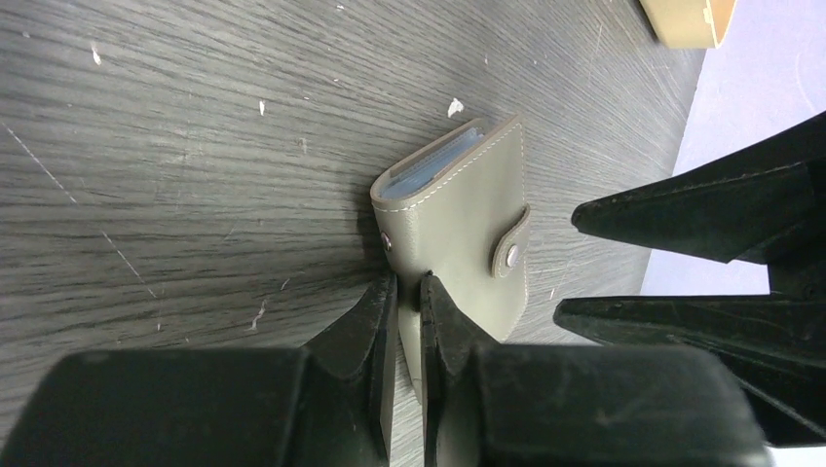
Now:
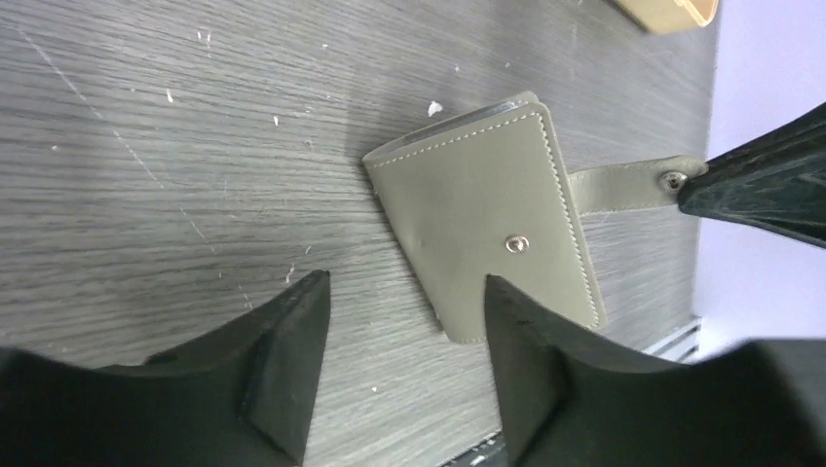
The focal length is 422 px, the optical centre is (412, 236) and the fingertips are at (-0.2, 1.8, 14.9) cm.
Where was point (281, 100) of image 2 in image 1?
[272, 79]
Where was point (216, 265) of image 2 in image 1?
[154, 312]
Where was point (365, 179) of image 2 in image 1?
[366, 199]
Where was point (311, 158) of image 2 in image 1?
[303, 163]
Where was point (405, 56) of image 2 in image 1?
[434, 37]
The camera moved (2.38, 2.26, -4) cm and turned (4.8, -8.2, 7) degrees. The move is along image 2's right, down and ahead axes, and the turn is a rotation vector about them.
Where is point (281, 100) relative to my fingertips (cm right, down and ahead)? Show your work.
Match in image 1: (272, 79)
Lens distortion: small
With the camera's turn undone = (272, 79) rotated by (-4.8, 8.2, -7) degrees = (324, 137)
Shift in x = 324 - 281 = 43 px
Pixels from centre = 324 - 412 = -88 px
Depth = (focal length * move right - pixels from centre * move ahead) / shift = (422 * 2.38 - (-88) * (-4)) / 43 = (1004.36 - 352) / 43 = 652.36 / 43 = 15.2 cm
Right of the camera = (x - centre x) * depth / focal length = (281 - 412) * 15.2 / 422 = -4.7 cm
Down from the camera = (y - centre y) * depth / focal length = (100 - 236) * 15.2 / 422 = -4.9 cm
From the fingertips = (right, down, depth) - fingertips = (-4.7, -4.9, 15.2) - (-0.2, 1.8, 14.9) = (-4.5, -6.7, 0.3) cm
Between the fingers? no
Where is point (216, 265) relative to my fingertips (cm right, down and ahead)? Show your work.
Match in image 1: (154, 312)
Lens distortion: small
With the camera's turn undone = (154, 312) rotated by (-4.8, 8.2, -7) degrees = (239, 368)
Shift in y = 368 - 265 = 103 px
Pixels from centre = 368 - 236 = 132 px
Depth = (focal length * move down - pixels from centre * move ahead) / shift = (422 * 2.26 - 132 * (-4)) / 103 = (953.72 - (-528)) / 103 = 1481.72 / 103 = 14.4 cm
Right of the camera = (x - centre x) * depth / focal length = (216 - 412) * 14.4 / 422 = -6.7 cm
Down from the camera = (y - centre y) * depth / focal length = (265 - 236) * 14.4 / 422 = 1.0 cm
From the fingertips = (right, down, depth) - fingertips = (-6.7, 1.0, 14.4) - (-0.2, 1.8, 14.9) = (-6.5, -0.8, -0.5) cm
Between the fingers? no
